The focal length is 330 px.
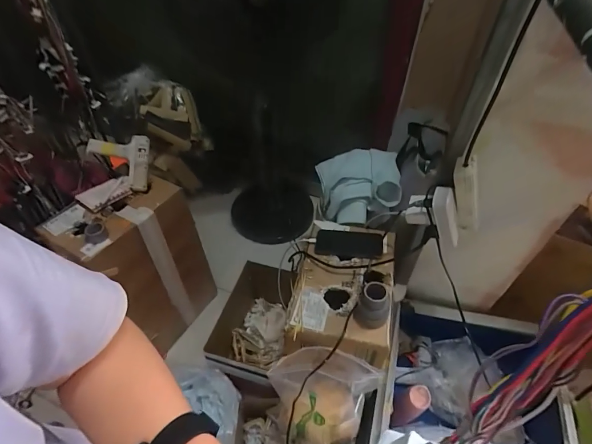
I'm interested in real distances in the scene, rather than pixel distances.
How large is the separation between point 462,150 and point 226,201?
1232 mm

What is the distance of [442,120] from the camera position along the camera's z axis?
1306 millimetres

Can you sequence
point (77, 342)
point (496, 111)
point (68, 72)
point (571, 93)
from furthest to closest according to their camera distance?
point (68, 72) → point (496, 111) → point (571, 93) → point (77, 342)

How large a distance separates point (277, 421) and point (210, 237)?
95.4 centimetres

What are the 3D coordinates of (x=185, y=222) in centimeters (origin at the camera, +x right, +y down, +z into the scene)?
(-37.5, 0.3, 114.0)

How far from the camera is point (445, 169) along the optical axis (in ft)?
2.502

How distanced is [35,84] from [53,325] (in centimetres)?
148.0

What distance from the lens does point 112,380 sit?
27.8 centimetres

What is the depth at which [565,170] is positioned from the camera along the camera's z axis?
69.0cm

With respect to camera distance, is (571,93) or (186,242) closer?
(571,93)

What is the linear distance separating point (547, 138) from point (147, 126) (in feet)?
5.110

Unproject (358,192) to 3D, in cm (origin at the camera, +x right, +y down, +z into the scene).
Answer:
(18.7, -9.0, 100.5)

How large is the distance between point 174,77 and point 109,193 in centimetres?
88.1

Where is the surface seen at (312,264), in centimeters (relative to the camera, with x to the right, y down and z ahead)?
(4.0, 10.3, 80.9)

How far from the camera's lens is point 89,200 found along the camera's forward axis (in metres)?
0.939

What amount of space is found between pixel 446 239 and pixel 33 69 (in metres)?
1.506

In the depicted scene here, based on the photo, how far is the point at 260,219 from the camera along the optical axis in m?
1.641

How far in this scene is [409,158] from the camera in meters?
0.999

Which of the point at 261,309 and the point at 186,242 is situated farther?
the point at 261,309

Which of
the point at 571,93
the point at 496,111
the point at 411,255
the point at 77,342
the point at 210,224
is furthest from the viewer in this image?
the point at 210,224

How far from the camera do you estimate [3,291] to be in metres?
0.190

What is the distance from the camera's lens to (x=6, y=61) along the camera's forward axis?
127.8cm

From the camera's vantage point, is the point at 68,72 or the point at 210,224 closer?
the point at 68,72
